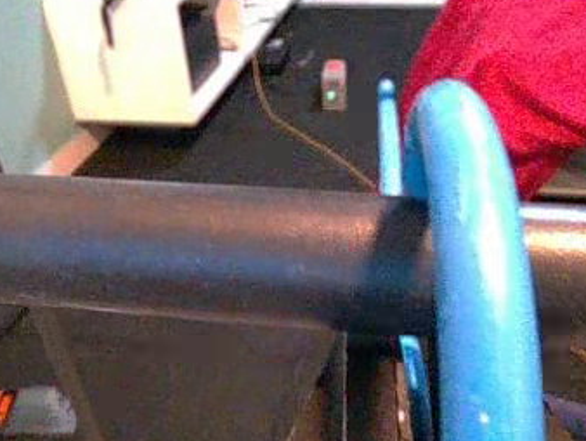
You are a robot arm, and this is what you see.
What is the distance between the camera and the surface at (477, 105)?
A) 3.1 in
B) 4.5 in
A

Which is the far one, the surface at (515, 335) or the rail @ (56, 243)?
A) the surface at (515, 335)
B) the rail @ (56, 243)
B

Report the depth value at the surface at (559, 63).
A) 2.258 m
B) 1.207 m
B

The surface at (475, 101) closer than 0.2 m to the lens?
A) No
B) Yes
B

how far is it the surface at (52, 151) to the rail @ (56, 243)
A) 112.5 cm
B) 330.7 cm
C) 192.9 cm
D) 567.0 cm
C

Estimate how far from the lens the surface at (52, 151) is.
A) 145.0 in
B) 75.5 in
B

